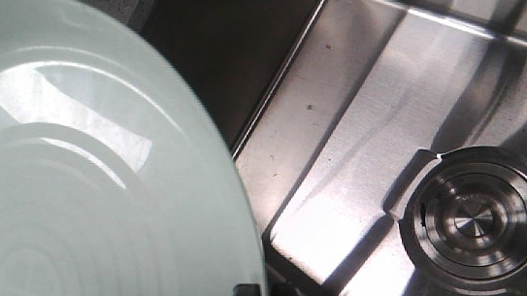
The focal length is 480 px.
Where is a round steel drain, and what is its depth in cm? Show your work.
Position in the image: (476, 219)
Edge pixels: (438, 277), (519, 157)
Apparent size = √((519 - 438)² + (277 - 157)²) = 145 px
Real size ≈ 13.4 cm
Depth = focal length · real size / apparent size = 480 · 13.4 / 145 = 44.4 cm
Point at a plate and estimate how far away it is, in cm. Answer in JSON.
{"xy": [107, 236], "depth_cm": 15.4}
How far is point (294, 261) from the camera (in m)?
0.542
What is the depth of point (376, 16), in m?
0.548
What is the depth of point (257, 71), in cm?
55.9
